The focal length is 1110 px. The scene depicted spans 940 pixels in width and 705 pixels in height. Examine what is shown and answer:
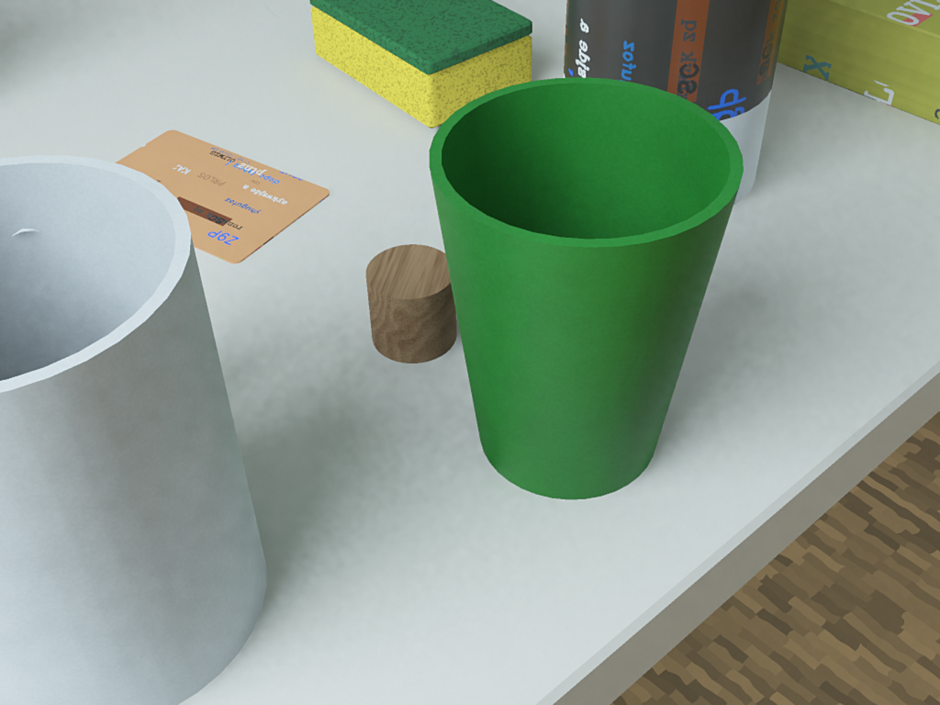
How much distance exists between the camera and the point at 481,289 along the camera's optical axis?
10.34 inches

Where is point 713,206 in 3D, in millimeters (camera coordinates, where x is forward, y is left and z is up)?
(249, -54, 33)

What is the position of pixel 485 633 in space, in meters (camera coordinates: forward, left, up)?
(0.279, -0.004, -0.070)

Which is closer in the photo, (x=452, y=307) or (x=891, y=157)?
(x=452, y=307)

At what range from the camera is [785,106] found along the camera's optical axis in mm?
467

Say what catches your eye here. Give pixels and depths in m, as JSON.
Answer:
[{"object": "cylinder", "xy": [411, 304], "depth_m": 0.337}, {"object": "cup", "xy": [572, 305], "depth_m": 0.252}]

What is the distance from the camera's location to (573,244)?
0.239 meters

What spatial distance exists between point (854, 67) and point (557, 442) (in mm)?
267

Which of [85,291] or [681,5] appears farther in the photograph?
[681,5]

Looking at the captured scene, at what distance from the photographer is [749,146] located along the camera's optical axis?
401 millimetres

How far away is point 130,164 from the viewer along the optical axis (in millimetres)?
441

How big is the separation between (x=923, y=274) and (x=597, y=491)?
0.155 metres

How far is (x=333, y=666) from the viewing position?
10.73 inches

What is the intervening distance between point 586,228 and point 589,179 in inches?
0.60

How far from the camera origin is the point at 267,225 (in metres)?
0.409

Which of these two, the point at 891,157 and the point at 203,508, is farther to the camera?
the point at 891,157

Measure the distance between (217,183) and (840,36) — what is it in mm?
264

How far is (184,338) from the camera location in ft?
0.713
